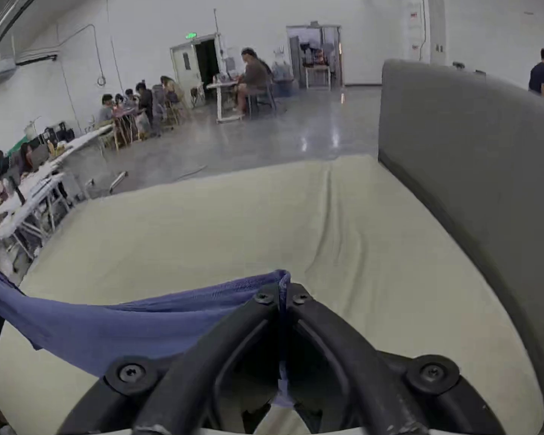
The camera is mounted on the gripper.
- real distance pixel [303, 43] to pixel [461, 195]: 661 cm
- proximity winner pixel [272, 229] vs pixel [220, 99]: pixel [272, 229]
- pixel [108, 186]-pixel [303, 43] closer to camera: pixel [108, 186]
- farther from lens, pixel [276, 111] or pixel [369, 71]: pixel [369, 71]
- pixel [461, 195] depth from viewpoint: 49 cm
- range pixel [108, 186] to pixel [276, 111]: 336 cm
- spatial distance pixel [272, 229] to pixel [369, 71]: 730 cm
